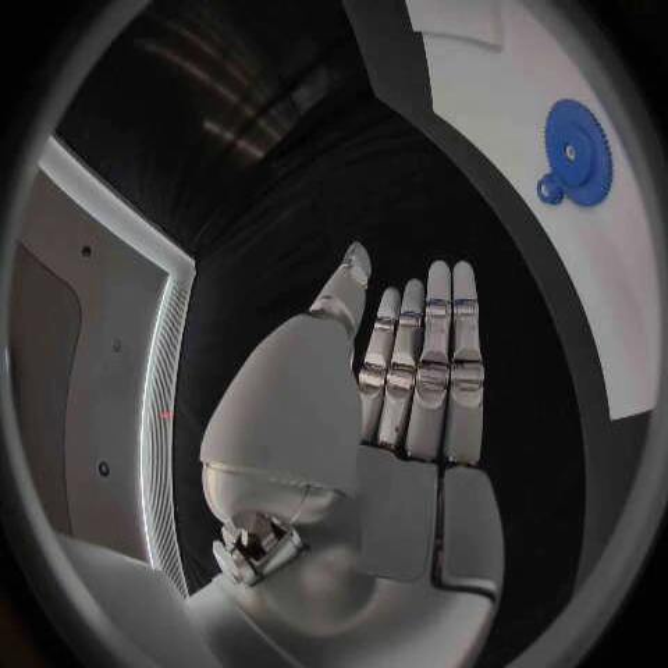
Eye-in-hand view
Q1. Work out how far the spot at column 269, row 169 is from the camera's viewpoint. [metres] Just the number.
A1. 0.954

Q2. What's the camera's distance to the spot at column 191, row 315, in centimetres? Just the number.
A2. 112.4

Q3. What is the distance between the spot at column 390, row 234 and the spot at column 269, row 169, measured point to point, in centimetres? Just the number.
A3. 85.7

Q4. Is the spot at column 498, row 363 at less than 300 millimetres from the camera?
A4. no

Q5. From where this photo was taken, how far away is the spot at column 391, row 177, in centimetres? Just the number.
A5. 71.0

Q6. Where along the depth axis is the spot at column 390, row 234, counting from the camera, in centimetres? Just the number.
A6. 65.3

